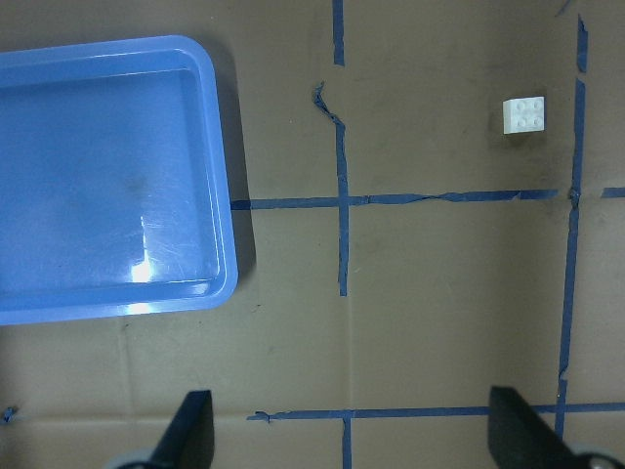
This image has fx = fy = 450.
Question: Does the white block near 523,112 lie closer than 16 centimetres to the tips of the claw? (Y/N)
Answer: N

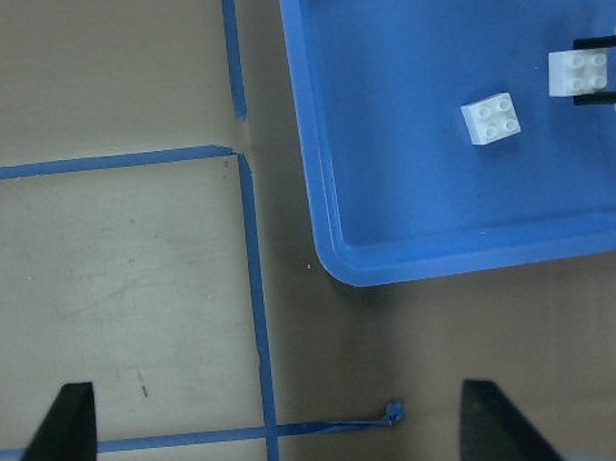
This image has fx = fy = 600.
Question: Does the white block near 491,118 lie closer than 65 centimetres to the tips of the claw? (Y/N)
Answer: Y

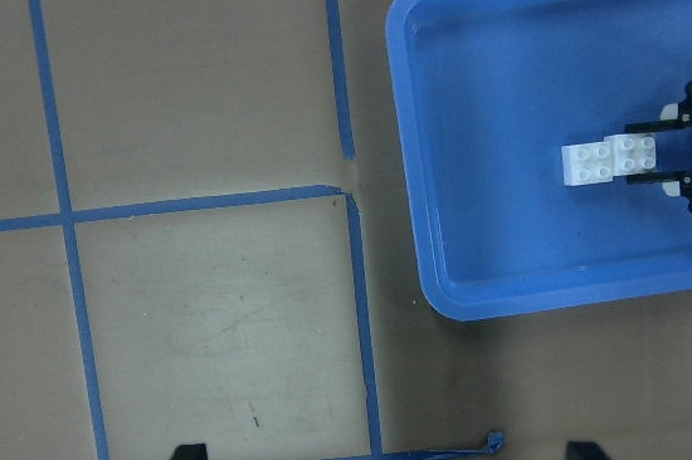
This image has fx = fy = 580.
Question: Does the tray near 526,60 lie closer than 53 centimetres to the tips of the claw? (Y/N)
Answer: Y

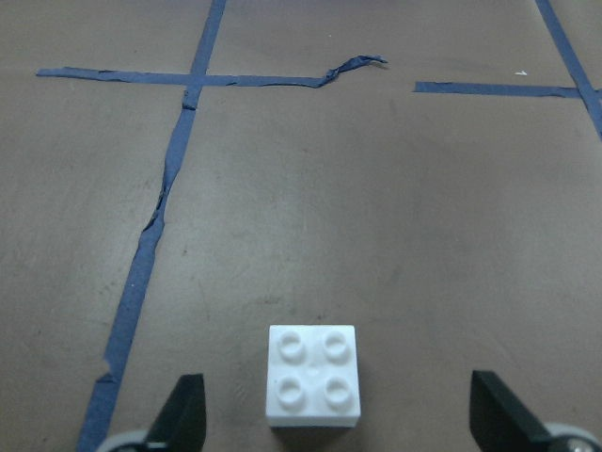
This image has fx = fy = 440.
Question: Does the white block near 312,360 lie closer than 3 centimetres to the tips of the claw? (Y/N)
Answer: Y

